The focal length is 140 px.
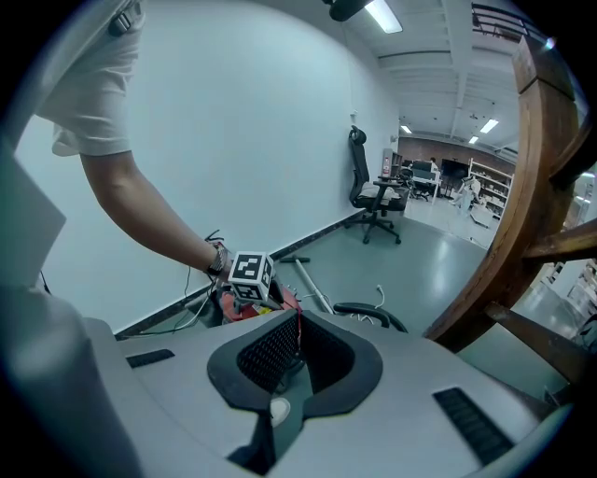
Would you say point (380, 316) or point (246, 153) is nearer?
point (380, 316)

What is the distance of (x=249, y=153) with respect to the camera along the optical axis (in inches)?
30.35

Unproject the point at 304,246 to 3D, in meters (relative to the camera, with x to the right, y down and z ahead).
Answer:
(0.049, 0.077, 1.435)

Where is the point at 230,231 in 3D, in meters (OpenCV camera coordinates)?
(-0.461, -0.056, 0.888)

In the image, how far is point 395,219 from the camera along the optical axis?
2.002 metres

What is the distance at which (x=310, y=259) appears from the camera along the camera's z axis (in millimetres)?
1263

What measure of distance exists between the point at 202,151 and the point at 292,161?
2.024 ft

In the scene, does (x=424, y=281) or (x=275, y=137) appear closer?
(x=275, y=137)

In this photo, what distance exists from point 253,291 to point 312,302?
731mm

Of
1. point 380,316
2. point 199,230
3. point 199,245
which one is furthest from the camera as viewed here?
point 199,230

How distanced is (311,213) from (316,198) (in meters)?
0.152

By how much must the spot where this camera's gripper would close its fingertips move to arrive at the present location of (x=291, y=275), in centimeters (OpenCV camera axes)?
(-5.9, 23.8, 99.6)

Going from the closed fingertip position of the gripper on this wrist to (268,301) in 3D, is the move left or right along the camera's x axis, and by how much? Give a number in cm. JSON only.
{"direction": "left", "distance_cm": 7.3}

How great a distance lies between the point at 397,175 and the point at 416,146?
4.349 meters

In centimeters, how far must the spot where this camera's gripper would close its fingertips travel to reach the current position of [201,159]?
87.9

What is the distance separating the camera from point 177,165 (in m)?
0.546

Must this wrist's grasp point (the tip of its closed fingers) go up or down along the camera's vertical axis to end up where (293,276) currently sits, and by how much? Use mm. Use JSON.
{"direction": "down", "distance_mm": 244}

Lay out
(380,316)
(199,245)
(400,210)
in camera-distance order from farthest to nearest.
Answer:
(400,210)
(380,316)
(199,245)

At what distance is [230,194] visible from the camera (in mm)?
800

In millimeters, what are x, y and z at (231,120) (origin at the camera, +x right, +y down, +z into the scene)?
(-389, -679, 620)

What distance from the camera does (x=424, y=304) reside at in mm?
760

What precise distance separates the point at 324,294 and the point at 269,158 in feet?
3.310

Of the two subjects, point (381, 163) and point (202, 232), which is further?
point (381, 163)

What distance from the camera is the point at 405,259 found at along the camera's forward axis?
1.200 meters

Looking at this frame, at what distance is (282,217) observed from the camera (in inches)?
44.45

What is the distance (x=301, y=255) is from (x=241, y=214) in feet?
2.206

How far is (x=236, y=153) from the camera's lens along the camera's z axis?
72.2cm
